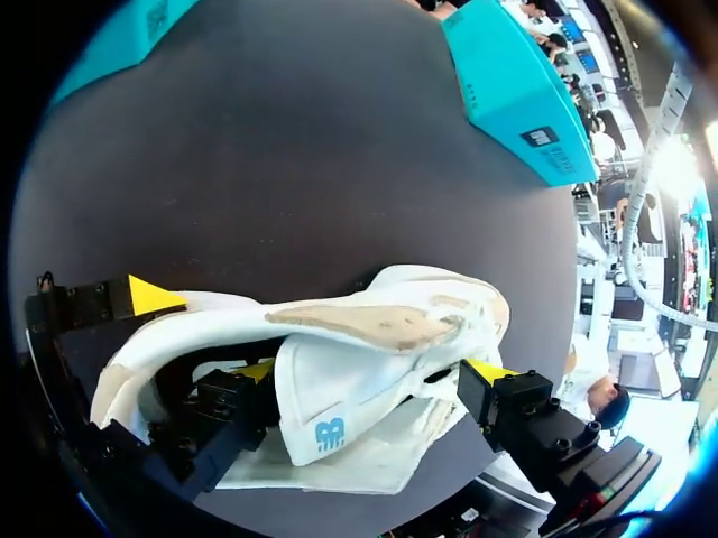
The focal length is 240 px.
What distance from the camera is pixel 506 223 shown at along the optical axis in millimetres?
300

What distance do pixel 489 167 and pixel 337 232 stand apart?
0.248m

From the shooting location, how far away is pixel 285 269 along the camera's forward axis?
15.6cm

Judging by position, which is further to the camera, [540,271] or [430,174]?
[540,271]

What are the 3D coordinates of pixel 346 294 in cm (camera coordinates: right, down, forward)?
(-2.3, 1.4, 18.0)

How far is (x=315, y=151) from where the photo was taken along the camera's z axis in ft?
0.532

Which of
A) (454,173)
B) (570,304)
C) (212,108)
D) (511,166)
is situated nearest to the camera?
(212,108)

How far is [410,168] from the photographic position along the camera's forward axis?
20.8 centimetres

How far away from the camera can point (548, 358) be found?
0.453m

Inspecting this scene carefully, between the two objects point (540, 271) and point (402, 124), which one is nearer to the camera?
point (402, 124)

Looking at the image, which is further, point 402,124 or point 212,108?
point 402,124

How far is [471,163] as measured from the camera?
0.259m

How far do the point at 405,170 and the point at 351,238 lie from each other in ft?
0.286

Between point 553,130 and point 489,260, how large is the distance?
9.15 inches

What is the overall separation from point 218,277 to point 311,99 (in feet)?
0.531

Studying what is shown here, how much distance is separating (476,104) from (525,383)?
0.337 m

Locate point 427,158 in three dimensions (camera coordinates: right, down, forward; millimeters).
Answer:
(54, -122, 220)

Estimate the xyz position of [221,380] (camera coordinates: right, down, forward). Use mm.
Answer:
(-58, 39, 68)

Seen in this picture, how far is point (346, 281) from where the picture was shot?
180 mm

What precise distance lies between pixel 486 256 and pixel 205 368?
30.0 centimetres

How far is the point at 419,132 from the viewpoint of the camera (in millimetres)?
214

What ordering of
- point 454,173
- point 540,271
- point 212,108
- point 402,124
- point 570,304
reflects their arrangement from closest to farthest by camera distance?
point 212,108 → point 402,124 → point 454,173 → point 540,271 → point 570,304

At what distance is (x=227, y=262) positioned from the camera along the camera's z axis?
135 mm
